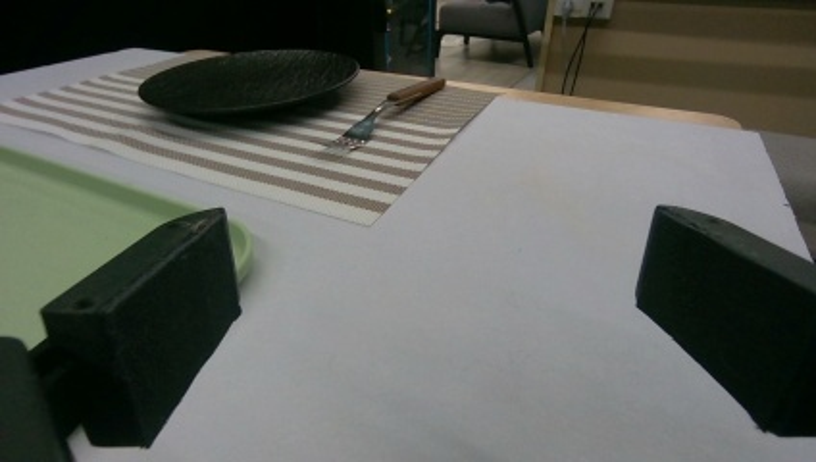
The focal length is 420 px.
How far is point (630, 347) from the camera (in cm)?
16.4
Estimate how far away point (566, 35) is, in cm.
137.0
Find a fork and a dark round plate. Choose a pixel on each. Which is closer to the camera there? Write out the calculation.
Fork: pixel (412, 93), depth ≈ 39.0 cm
Dark round plate: pixel (270, 79), depth ≈ 45.0 cm
Compare the depths: 39.0 < 45.0
Closer to the camera: fork
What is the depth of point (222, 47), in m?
1.15
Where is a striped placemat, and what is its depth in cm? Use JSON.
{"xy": [256, 154], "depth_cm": 31.5}
